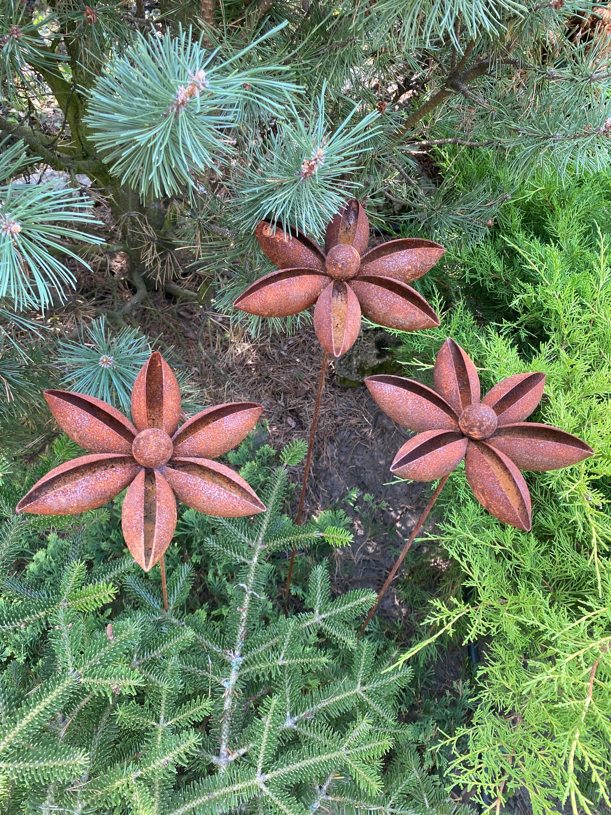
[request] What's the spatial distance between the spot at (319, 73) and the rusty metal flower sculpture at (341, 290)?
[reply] about 256 millimetres
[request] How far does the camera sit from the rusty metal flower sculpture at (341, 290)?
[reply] about 590 millimetres
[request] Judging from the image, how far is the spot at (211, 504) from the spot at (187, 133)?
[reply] about 305 millimetres
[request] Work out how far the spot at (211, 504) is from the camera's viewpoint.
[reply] about 537 millimetres
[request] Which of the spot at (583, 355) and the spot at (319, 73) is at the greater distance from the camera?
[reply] the spot at (583, 355)
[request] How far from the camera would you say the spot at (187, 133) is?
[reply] about 449 millimetres
